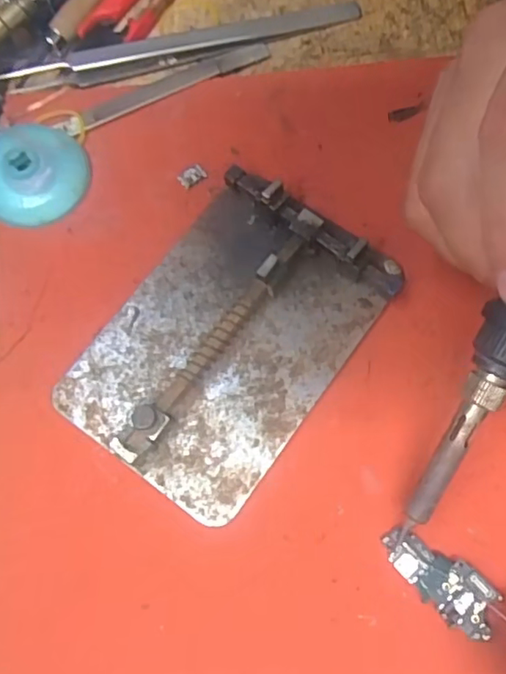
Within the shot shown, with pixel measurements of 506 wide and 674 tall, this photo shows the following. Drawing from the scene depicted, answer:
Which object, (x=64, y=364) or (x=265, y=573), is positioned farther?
(x=64, y=364)

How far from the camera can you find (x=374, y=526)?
18.8cm

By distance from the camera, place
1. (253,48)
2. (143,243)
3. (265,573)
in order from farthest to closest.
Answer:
1. (253,48)
2. (143,243)
3. (265,573)

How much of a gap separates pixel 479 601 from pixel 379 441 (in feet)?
0.195

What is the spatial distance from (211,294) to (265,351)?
31 mm

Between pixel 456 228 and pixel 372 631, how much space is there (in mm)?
130

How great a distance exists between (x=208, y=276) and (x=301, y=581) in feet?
0.374

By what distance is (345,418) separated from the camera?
0.659ft

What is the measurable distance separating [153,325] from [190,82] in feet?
0.367

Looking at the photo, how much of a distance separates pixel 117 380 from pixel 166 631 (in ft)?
0.282

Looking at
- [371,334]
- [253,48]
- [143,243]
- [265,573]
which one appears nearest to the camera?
[265,573]

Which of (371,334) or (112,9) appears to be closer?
(371,334)

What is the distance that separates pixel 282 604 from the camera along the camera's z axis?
184 millimetres

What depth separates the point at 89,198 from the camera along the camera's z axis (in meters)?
0.236

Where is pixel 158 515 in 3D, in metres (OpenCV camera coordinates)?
(-0.032, 0.061, 0.197)

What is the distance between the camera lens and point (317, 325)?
210 millimetres

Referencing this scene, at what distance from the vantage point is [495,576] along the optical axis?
0.588 feet

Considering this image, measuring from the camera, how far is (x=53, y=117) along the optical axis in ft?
0.812

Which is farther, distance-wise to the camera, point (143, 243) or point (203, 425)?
point (143, 243)

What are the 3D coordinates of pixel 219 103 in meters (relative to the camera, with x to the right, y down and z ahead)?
(-0.014, -0.099, 0.248)

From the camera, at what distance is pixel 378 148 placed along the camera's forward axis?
23.4 centimetres

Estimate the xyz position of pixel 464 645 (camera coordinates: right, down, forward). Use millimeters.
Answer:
(68, 99, 174)

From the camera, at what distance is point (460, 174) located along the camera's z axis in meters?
0.157
